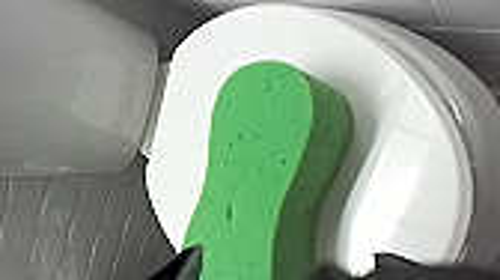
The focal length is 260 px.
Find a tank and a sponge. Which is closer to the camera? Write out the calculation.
Tank: pixel (66, 81), depth ≈ 47.4 cm
Sponge: pixel (260, 171), depth ≈ 21.8 cm
Compare the depths: 21.8 < 47.4
Answer: sponge
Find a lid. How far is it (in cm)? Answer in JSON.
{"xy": [394, 150], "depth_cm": 19.0}
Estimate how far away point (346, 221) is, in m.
0.206
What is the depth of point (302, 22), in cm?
26.0
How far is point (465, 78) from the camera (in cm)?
20.2
